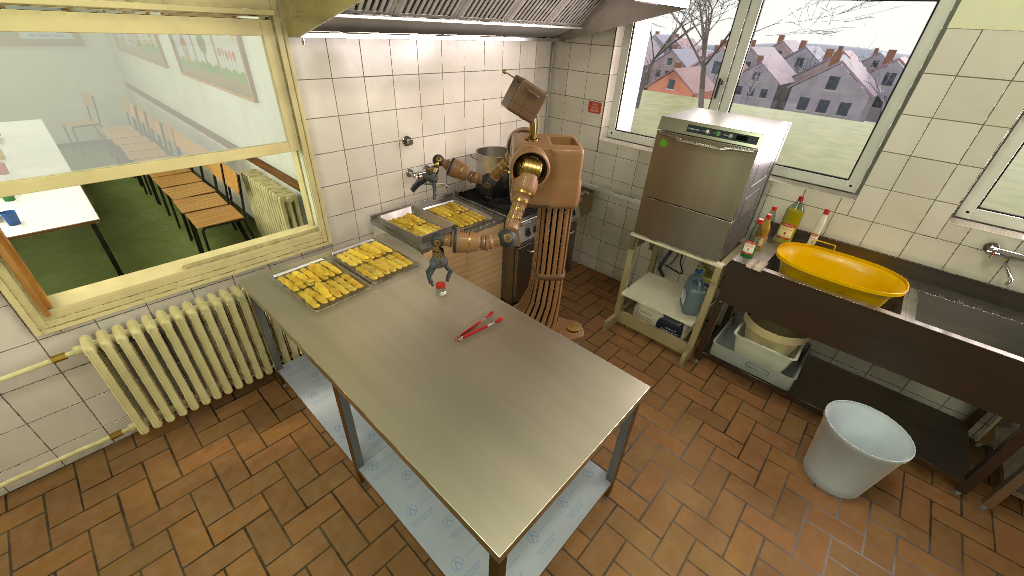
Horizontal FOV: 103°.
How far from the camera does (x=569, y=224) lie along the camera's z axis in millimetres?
2347

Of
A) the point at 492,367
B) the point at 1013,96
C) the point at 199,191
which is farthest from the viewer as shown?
the point at 199,191

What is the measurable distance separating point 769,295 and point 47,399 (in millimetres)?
3882

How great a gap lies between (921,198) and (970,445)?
5.179 feet

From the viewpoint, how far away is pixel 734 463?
92.03 inches

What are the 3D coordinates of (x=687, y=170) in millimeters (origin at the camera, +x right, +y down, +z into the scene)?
(1091, -731, 2541)

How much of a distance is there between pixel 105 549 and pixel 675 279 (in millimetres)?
3864

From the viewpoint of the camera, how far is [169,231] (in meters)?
4.36

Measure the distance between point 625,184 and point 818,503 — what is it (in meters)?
2.54

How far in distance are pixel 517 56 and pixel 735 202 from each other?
80.45 inches

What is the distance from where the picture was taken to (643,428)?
2.51 meters

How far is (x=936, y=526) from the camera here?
2088 mm

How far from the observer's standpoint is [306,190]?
8.262 feet

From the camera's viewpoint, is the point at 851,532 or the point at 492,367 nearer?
the point at 492,367

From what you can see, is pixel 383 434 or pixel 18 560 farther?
pixel 18 560

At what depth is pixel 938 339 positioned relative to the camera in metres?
2.04

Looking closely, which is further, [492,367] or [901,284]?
[901,284]

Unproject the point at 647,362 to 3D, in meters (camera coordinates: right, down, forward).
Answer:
(0.999, 0.549, 3.012)

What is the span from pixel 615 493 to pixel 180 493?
2.20 metres

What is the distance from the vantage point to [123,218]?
4.57 m

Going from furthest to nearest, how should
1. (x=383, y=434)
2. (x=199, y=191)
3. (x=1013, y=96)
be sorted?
(x=199, y=191) > (x=1013, y=96) > (x=383, y=434)

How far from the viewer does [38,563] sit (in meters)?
1.76

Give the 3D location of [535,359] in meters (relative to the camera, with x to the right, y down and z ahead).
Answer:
(0.103, 0.314, 1.797)
